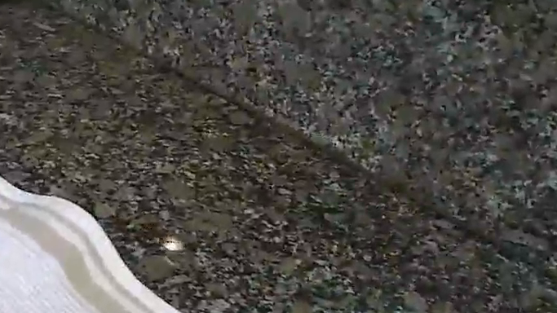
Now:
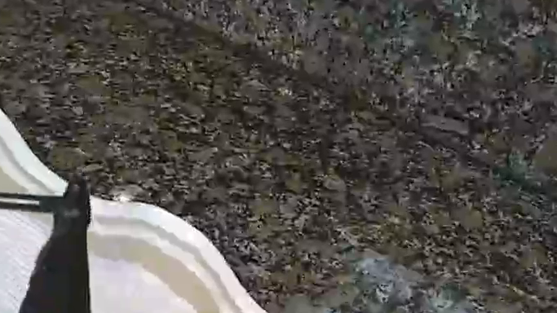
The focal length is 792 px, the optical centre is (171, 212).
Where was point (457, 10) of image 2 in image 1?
[541, 130]
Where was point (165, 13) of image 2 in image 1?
[246, 108]
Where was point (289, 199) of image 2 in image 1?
out of view
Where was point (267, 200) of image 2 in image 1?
out of view
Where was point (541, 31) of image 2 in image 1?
out of view
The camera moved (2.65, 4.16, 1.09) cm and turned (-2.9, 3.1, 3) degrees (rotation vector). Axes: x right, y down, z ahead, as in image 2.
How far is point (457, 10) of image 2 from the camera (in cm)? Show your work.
Match in image 1: (541, 130)
Lens distortion: too large to triangulate
Estimated depth ≈ 52.6 cm
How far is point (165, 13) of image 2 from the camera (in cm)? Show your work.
Match in image 1: (246, 108)
Lens distortion: small
With the camera's turn undone = (246, 108) rotated by (2.9, -3.1, -3) degrees = (197, 65)
Parallax in y = 65 − 13 = 52 px
Pixels from centre = 65 − 212 = -147 px
Depth = (focal length × move down − pixels from centre × move ahead) / parallax = (792 × 4.16 − (-147) × 1.09) / 52 = (3294.72 − (-160.23)) / 52 = 3454.95 / 52 = 66.4 cm
